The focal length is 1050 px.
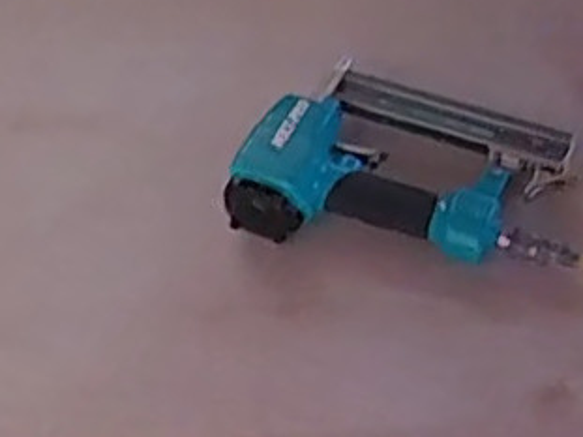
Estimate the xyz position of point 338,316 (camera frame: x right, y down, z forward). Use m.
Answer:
(0.033, 0.068, 0.739)

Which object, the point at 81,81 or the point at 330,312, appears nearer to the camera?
the point at 330,312

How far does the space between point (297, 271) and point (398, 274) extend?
0.075 meters

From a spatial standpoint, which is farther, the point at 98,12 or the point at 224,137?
the point at 98,12

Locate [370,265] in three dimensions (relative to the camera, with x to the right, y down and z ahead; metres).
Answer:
(0.056, 0.034, 0.750)

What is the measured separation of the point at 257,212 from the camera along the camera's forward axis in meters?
0.767

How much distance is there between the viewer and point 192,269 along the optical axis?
30.83 inches

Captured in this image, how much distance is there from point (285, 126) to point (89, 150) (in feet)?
0.612

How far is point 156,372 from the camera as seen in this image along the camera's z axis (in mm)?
734

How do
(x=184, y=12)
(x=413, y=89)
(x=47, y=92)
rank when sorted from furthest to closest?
(x=184, y=12), (x=47, y=92), (x=413, y=89)

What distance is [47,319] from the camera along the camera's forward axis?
0.773 m

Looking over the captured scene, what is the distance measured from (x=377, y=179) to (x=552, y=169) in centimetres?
13.1

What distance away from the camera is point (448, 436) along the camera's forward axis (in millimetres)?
674

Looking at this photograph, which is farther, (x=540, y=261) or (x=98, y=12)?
(x=98, y=12)

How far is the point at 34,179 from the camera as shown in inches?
33.72

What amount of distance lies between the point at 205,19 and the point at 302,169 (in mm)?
297

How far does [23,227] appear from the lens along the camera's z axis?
2.728ft

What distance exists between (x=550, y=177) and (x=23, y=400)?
1.310 ft

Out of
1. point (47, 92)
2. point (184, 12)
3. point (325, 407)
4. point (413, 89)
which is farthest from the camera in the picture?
point (184, 12)

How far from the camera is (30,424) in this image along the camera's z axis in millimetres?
719

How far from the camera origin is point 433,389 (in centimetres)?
69.4

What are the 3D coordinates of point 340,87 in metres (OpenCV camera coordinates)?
(0.038, -0.103, 0.819)

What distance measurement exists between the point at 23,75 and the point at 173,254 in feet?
0.787
